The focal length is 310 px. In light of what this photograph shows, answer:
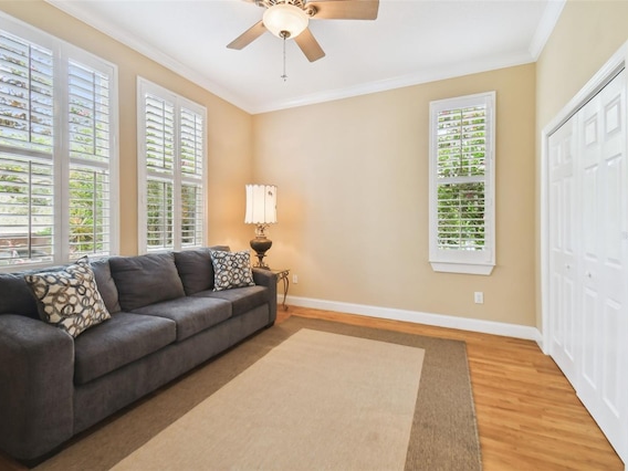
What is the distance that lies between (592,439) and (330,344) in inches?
75.1

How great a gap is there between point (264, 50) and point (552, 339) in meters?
3.86

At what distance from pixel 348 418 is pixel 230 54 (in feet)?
11.4

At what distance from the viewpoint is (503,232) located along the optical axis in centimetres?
337

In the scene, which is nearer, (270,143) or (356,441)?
(356,441)

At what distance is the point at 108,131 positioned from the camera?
2.74 meters

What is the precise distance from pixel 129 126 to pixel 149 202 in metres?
0.75

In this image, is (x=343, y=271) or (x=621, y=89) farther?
(x=343, y=271)

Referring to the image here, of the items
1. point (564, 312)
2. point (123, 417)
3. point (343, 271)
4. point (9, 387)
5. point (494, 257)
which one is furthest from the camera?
point (343, 271)

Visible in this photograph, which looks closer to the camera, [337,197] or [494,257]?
[494,257]

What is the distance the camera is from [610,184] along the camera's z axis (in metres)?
1.76

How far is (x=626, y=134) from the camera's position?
1550 mm

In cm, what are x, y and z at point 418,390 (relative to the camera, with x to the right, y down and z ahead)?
(75, 112, 225)

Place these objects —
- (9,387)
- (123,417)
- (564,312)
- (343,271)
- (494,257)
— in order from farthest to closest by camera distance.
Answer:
(343,271)
(494,257)
(564,312)
(123,417)
(9,387)

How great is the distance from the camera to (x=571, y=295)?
2.39m

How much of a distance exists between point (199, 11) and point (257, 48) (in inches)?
25.7

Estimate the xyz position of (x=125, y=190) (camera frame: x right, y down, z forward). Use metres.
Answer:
(-1.80, -0.43, 2.90)

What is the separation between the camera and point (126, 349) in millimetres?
1892

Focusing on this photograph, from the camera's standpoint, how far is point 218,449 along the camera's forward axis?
5.34 feet

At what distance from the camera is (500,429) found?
186cm

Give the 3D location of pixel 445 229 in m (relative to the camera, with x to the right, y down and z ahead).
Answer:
(1.50, -0.07, 3.59)

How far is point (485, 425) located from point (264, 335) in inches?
82.9

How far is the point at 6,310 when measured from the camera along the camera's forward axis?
5.97 feet
